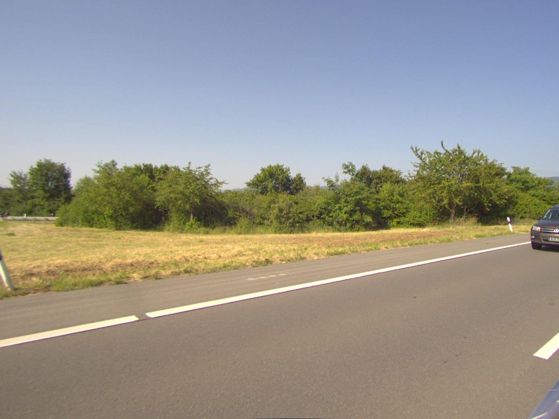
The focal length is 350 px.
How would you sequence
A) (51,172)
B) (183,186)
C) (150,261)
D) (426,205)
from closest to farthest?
1. (150,261)
2. (183,186)
3. (426,205)
4. (51,172)

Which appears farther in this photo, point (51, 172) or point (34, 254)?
point (51, 172)

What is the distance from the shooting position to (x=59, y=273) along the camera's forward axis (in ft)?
28.7

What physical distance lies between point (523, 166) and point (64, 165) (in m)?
77.1

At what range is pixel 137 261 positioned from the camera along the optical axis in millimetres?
10285

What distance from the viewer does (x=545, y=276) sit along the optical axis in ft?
24.4

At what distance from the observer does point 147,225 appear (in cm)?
3701

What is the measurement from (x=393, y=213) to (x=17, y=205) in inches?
2686

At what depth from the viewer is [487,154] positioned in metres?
33.5

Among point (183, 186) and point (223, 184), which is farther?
point (223, 184)

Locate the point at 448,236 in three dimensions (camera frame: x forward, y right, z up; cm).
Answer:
(1917, 951, -144)

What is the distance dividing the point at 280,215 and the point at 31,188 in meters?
60.4

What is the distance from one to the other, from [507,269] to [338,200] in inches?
1053

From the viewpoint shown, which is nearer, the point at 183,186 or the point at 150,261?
the point at 150,261

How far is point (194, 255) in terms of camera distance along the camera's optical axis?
38.2ft

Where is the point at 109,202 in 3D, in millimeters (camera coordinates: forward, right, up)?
(33219, -15904, 649)

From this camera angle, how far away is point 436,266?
8631mm

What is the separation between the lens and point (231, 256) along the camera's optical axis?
1142 centimetres

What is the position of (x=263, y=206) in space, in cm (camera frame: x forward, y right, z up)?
(3488, -160, 29)

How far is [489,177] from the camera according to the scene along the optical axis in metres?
37.5

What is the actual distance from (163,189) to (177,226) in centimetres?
391

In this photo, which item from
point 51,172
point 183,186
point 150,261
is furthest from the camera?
point 51,172

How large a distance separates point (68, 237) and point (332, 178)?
23.2m
